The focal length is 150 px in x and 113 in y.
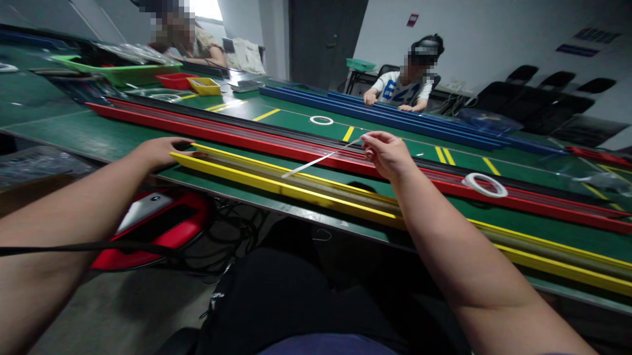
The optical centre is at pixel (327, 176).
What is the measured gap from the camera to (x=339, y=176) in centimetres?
43.7

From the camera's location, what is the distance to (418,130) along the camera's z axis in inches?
29.63

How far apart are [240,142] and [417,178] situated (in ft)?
1.530

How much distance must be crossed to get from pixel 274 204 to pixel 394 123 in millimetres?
740

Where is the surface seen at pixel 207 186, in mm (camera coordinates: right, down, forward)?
(-284, 31, 361)

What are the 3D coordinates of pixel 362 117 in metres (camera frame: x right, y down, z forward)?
(0.178, -0.396, 0.770)

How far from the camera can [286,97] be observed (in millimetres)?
807

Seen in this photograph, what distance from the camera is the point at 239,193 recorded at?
356 mm

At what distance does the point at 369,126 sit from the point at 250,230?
107.2 cm

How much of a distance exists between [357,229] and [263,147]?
0.380 metres

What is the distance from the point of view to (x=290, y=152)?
0.438 metres

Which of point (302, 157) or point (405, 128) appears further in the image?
point (405, 128)

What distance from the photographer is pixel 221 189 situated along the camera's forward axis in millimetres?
357

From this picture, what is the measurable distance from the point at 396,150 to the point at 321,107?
0.681 meters

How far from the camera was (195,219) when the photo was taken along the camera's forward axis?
0.458 meters

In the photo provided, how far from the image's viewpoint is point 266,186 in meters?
0.342

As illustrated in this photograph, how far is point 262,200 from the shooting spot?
35.2cm

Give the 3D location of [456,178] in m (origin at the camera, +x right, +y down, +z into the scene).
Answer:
(0.408, 0.009, 0.482)

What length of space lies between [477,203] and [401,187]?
13.78 inches
